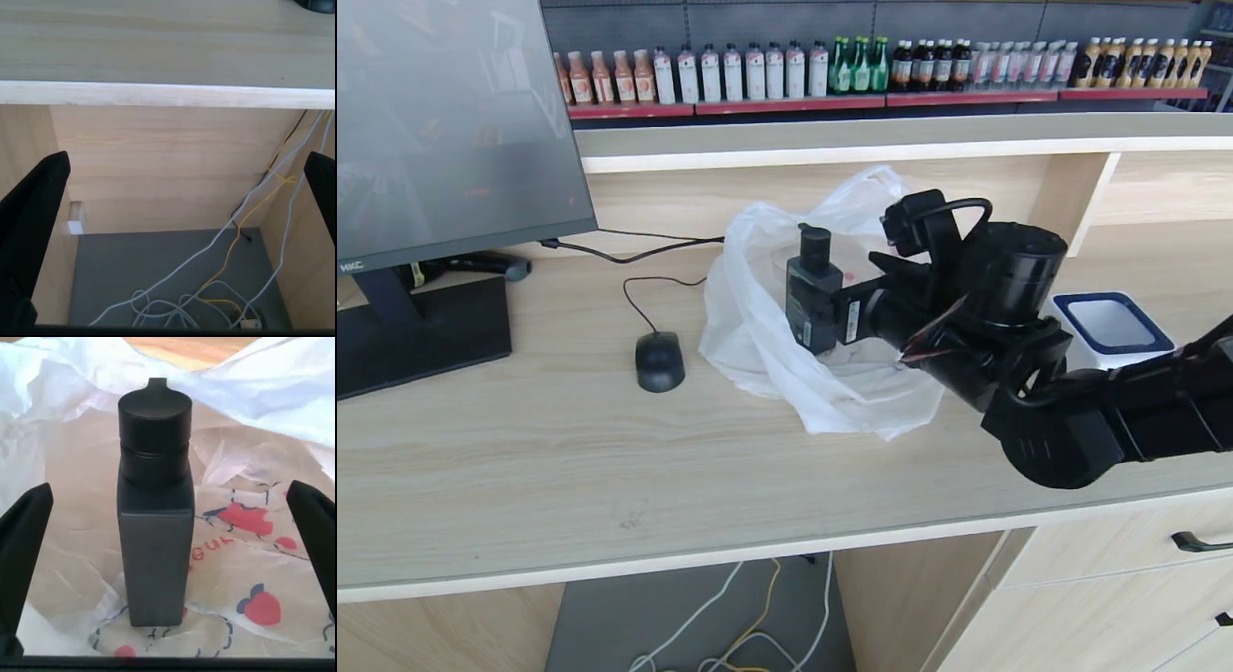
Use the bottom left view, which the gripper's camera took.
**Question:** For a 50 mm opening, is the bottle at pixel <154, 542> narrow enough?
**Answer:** Yes.

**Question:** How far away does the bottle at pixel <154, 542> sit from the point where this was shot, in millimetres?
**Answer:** About 136 mm.

